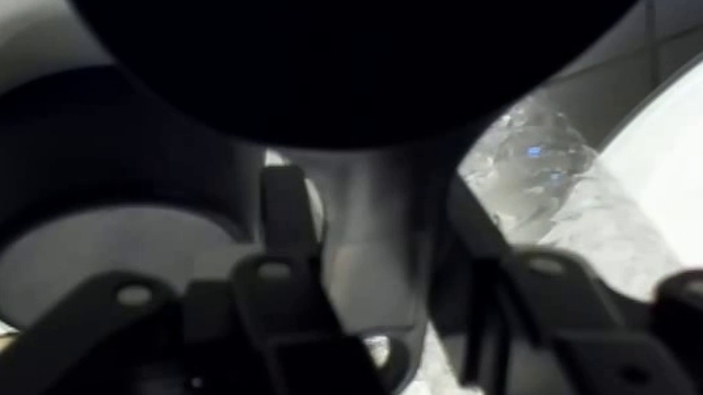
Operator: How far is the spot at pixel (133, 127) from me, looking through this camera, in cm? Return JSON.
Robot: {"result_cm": 24}
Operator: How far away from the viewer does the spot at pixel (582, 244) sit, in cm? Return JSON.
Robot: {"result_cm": 24}
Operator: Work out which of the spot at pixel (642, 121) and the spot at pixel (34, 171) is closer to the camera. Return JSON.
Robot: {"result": "spot at pixel (34, 171)"}
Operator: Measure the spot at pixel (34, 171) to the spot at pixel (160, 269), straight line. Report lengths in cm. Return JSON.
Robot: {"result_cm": 4}
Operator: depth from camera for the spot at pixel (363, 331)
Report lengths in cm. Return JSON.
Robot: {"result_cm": 15}
